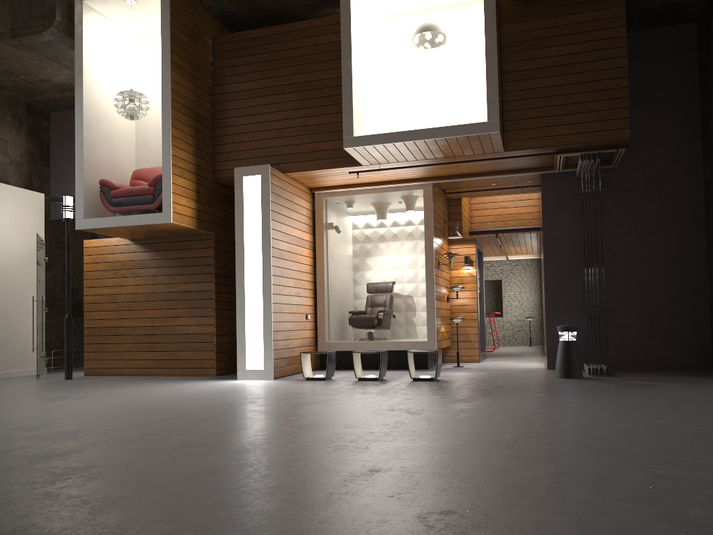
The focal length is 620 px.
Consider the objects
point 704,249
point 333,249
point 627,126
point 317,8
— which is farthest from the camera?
point 333,249

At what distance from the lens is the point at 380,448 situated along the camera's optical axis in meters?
3.78

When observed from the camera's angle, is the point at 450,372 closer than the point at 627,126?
No

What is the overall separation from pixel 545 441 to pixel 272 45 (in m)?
7.72

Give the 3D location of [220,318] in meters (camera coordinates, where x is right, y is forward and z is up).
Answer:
(-2.15, 9.72, -0.32)

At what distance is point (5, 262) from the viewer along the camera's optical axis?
33.4 ft

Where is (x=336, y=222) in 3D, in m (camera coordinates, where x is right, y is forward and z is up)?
(-0.36, 11.14, 1.37)

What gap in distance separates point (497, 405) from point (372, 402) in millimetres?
1183

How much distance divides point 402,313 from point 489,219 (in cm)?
287

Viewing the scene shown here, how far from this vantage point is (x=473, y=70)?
933 centimetres

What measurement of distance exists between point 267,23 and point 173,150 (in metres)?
3.11

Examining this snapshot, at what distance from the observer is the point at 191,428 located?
4.72m

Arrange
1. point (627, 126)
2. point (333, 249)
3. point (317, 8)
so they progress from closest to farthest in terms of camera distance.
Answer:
point (627, 126) → point (317, 8) → point (333, 249)

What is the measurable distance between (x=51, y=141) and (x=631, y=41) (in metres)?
10.6

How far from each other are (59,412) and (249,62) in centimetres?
613

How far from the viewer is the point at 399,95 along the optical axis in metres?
9.65

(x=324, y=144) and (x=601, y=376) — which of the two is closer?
(x=601, y=376)

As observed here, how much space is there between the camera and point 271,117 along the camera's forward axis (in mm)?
9415

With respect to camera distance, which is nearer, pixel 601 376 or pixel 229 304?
pixel 601 376

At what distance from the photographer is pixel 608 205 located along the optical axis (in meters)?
9.31

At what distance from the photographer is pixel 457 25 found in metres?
9.43

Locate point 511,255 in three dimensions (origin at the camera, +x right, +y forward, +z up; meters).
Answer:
(4.18, 16.65, 1.16)

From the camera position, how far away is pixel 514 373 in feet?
29.1
